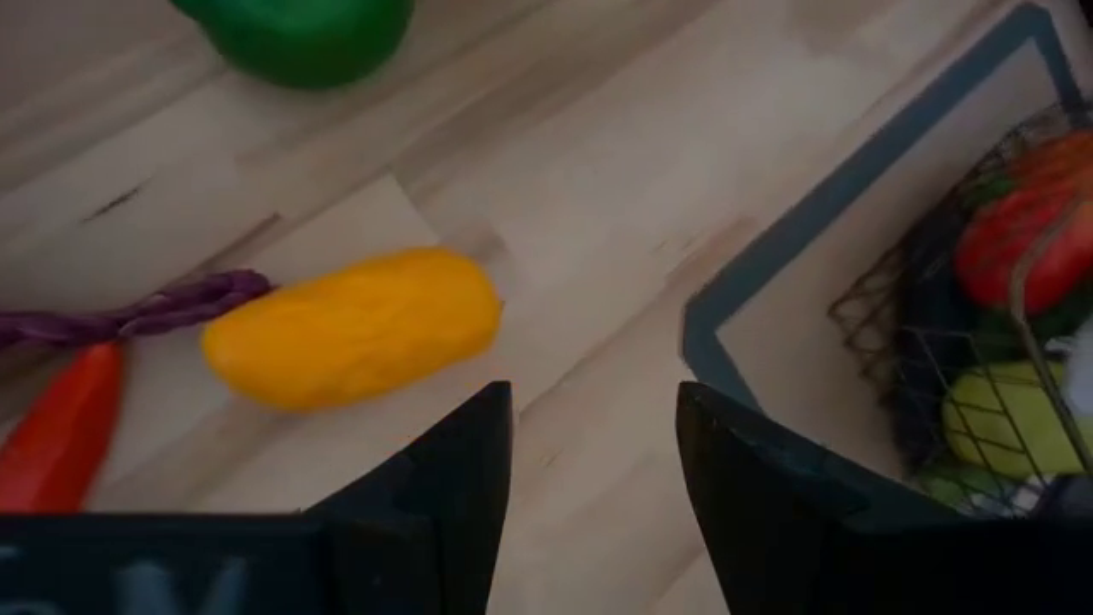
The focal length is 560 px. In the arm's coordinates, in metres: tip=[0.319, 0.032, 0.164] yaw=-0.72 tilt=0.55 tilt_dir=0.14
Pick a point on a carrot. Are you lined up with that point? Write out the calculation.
Carrot: at (55, 450)
Going straight down, the gripper lands at: (439, 371)
Gap right in the image ~ -0.146 m
Gap up in the image ~ -0.027 m
Image right, in the arm's axes = (cos(yaw), sin(yaw)) = (cos(-0.72), sin(-0.72)) = (0.752, -0.659)
Image up, in the arm's axes = (-sin(yaw), cos(yaw)) = (0.659, 0.752)
Move = gap right * image right + gap up * image up = -0.146 * (0.752, -0.659) + (-0.027) * (0.659, 0.752) = (-0.128, 0.076) m
New position = tip + move = (0.319, 0.032) + (-0.128, 0.076) = (0.191, 0.108) m
Distance to move = sqrt((-0.128)**2 + 0.076**2) = 0.149 m
Lined up (within 0.02 m)? 0.149 >= 0.02, so no
